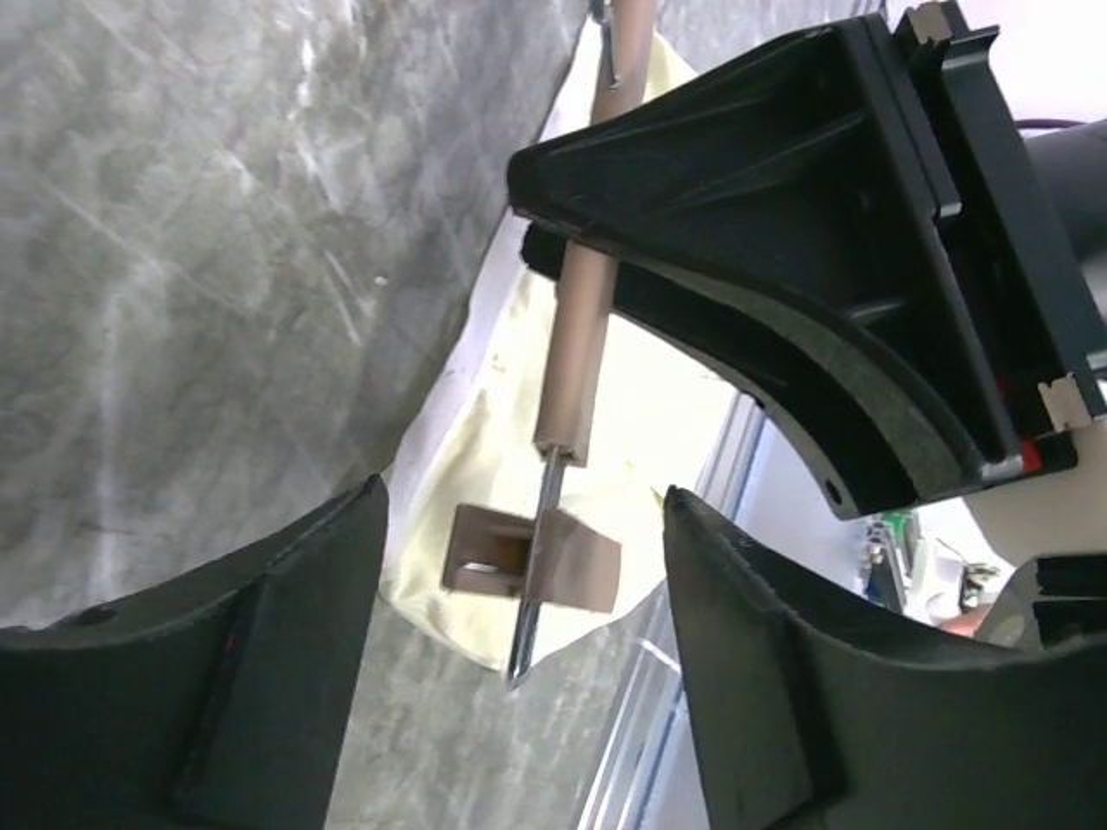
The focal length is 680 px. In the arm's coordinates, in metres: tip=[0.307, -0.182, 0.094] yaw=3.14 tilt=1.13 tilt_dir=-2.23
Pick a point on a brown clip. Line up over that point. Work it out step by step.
Brown clip: at (490, 540)
Going straight down, the gripper lands at: (524, 499)
Gap right in the picture: about -0.001 m
Gap up in the picture: about -0.011 m
Picture right, in the arm's axes = (cos(yaw), sin(yaw)) = (cos(3.14), sin(3.14)) = (-1.000, 0.002)
Picture up, in the arm's axes = (-sin(yaw), cos(yaw)) = (-0.002, -1.000)
Move = gap right * picture right + gap up * picture up = -0.001 * (-1.000, 0.002) + (-0.011) * (-0.002, -1.000) = (0.001, 0.011) m
Target = tip + move = (0.307, -0.182) + (0.001, 0.011) = (0.308, -0.171) m
Distance to move = sqrt(0.001^2 + 0.011^2) = 0.011 m
Lined up to begin with (within 0.02 m)? 0.011 < 0.02, so yes
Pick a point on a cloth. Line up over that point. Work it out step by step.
Cloth: at (663, 405)
Going straight down, the gripper lands at: (524, 499)
Gap right in the picture: about 0.217 m
Gap up in the picture: about 0.007 m
Picture right, in the arm's axes = (cos(yaw), sin(yaw)) = (cos(3.14), sin(3.14)) = (-1.000, 0.002)
Picture up, in the arm's axes = (-sin(yaw), cos(yaw)) = (-0.002, -1.000)
Move = gap right * picture right + gap up * picture up = 0.217 * (-1.000, 0.002) + 0.007 * (-0.002, -1.000) = (-0.217, -0.007) m
Target = tip + move = (0.307, -0.182) + (-0.217, -0.007) = (0.090, -0.189) m
Distance to move = sqrt((-0.217)^2 + (-0.007)^2) = 0.217 m
Lined up to begin with (within 0.02 m)? 0.217 >= 0.02, so no
